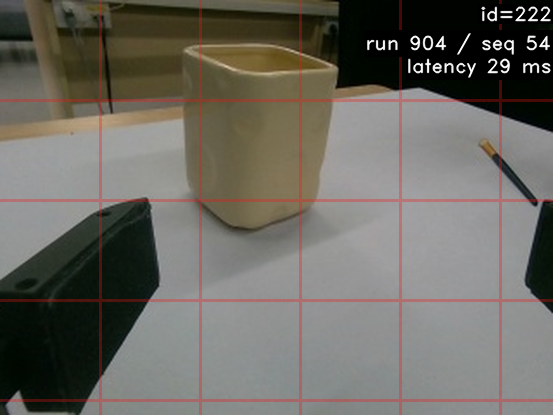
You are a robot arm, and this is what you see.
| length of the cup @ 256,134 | 14 centimeters |
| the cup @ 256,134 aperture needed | 10 centimeters |
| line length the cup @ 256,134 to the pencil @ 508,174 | 31 centimeters |
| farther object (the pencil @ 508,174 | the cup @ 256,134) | The pencil |
